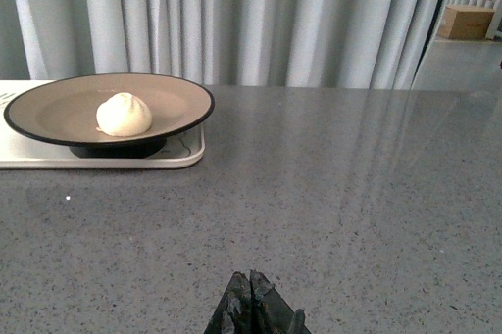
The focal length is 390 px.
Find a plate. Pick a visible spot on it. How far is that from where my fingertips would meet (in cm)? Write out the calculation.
Where the fingertips would meet: pixel (237, 282), depth ≈ 10.0 cm
Plate: pixel (55, 114), depth ≈ 44.6 cm
Ahead = object depth - fingertip depth = 44.6 - 10.0 = 34.6 cm
Right of the fingertips ≈ -18.2 cm
Down from the fingertips ≈ -11.5 cm
Total distance = √(ahead² + right² + down²) = √(34.6² + (-18.2)² + (-11.5)²) = 40.8 cm
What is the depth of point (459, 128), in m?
0.526
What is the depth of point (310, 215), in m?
0.345
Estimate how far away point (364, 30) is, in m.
0.640
